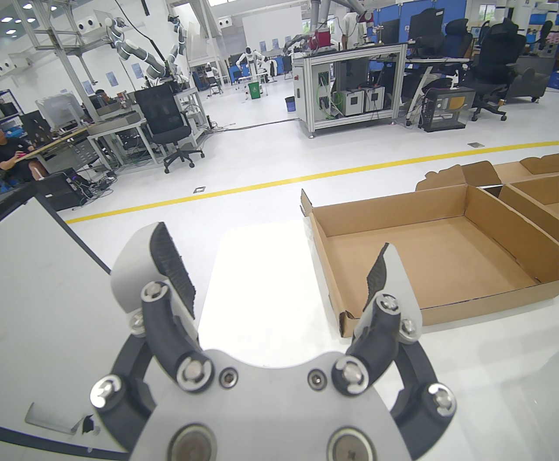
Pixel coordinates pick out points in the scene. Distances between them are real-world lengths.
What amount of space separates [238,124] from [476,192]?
174.08 inches

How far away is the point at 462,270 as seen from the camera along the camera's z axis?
318mm

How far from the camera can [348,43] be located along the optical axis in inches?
103.88

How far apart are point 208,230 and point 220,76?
648.9 cm

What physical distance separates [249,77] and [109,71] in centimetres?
394.3

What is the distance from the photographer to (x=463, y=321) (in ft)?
0.848

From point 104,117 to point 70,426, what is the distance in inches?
169.58

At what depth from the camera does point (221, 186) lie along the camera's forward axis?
234.1cm

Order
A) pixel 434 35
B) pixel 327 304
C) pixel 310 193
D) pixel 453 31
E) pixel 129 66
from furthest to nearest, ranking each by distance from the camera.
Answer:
pixel 129 66 → pixel 453 31 → pixel 434 35 → pixel 310 193 → pixel 327 304

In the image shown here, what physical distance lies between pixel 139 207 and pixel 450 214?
8.657 ft

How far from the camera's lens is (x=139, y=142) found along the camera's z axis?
362.9 centimetres

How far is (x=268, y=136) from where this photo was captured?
130.26 inches

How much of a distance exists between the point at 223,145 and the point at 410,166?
268.9 cm

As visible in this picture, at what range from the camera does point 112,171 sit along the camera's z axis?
10.815 feet

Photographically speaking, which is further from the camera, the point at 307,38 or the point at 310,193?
the point at 307,38

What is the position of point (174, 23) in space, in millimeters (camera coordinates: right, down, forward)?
(-1677, -3591, 3314)

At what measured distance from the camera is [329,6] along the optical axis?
232.7cm

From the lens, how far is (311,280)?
36.6 centimetres

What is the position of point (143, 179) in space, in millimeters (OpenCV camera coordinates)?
(-1819, -760, 2898)

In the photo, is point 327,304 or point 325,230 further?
point 325,230

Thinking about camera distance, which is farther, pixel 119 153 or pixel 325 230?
pixel 119 153

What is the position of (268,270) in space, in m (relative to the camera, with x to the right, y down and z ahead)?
(-0.007, 0.071, 0.396)

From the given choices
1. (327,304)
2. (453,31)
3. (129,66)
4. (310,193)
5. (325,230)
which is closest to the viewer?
(327,304)
